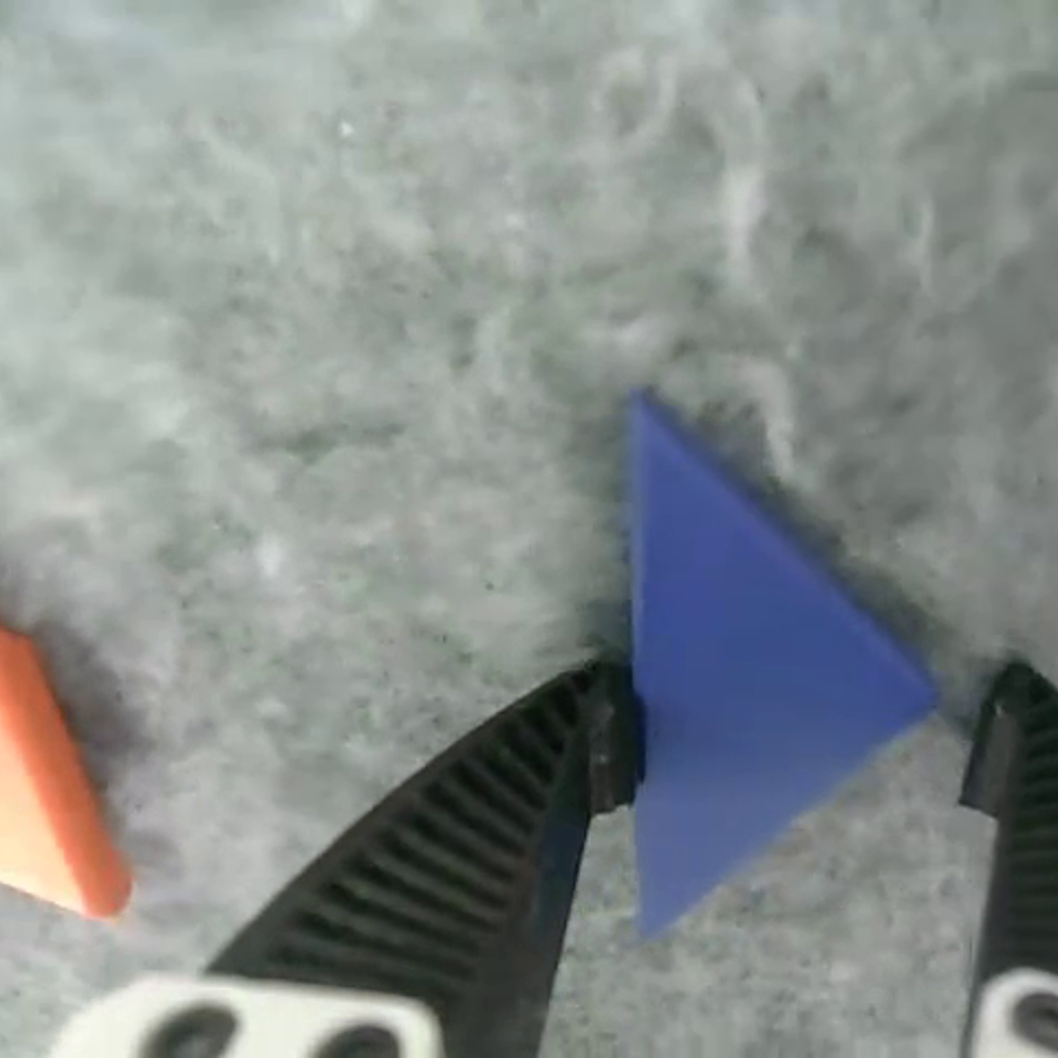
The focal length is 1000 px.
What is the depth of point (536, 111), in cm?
9.8
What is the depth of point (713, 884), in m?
0.125
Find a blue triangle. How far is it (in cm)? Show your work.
Location: (770, 684)
Opposite edges: (633, 664), (910, 660)
Size in pixels = √((910 − 633)² + (664 − 660)²) = 277 px
Actual size ≈ 3.1 cm
Distance = focal length × actual size ÷ size in pixels = 1000 × 3.1 ÷ 277 = 11.2 cm
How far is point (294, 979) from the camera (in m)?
0.077
